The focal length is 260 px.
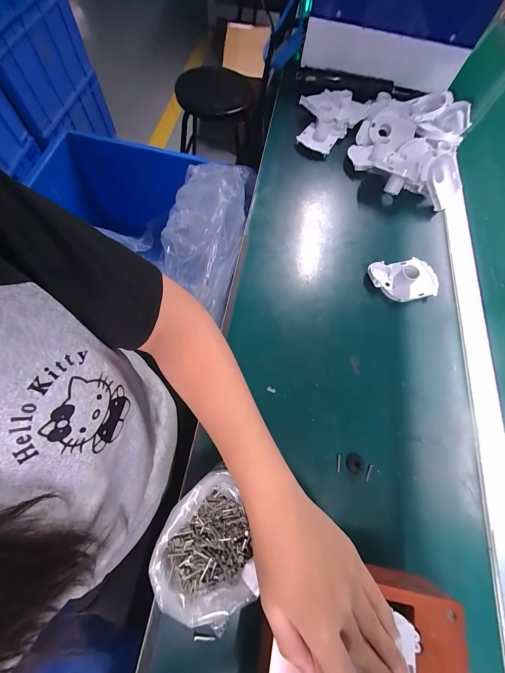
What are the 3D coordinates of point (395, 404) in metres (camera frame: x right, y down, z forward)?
(0.186, 0.089, 0.333)

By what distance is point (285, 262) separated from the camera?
40.9 centimetres

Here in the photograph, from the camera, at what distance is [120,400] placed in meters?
0.24

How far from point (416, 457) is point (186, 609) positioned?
287 mm

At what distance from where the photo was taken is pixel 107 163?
986 mm

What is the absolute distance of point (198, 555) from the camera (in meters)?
0.24

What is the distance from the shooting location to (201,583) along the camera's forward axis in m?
0.23

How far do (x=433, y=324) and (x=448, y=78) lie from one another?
0.51 m

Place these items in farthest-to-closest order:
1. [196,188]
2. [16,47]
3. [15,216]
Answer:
[16,47] → [196,188] → [15,216]

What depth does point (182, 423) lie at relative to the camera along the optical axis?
415mm

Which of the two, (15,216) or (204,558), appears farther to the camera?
(204,558)

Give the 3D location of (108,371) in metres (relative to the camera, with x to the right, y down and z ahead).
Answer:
(-0.128, 0.031, 0.227)

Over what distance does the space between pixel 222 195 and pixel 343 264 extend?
214 mm

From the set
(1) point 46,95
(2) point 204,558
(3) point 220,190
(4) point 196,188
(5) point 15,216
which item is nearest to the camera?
(5) point 15,216

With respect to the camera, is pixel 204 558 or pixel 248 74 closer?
pixel 204 558

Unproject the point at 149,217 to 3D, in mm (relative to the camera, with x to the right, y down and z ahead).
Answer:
(-444, -515, 1108)

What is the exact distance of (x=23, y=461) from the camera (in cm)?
17.9

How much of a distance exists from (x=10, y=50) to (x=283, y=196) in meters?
1.18

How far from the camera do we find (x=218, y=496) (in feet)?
0.84

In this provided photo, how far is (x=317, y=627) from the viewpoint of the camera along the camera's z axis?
0.533ft

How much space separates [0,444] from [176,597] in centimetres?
19.1

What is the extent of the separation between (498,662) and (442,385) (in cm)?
25.7

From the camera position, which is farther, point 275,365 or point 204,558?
point 275,365
